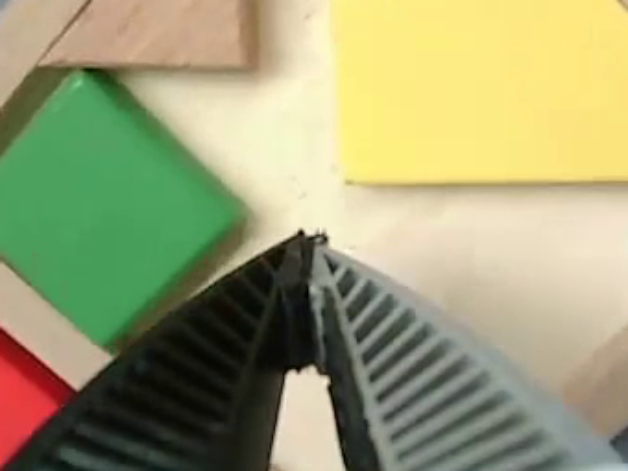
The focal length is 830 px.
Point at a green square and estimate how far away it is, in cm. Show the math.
Position in the image: (100, 211)
Opposite edges: (21, 134), (176, 282)
Apparent size = √((176 − 21)² + (282 − 134)²) = 214 px
Real size ≈ 3.6 cm
Distance = focal length × real size ÷ apparent size = 830 × 3.6 ÷ 214 = 14.0 cm
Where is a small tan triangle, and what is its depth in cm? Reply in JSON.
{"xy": [174, 8], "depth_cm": 13.0}
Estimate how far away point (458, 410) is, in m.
0.09
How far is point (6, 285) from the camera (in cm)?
14.7
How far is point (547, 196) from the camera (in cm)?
13.8
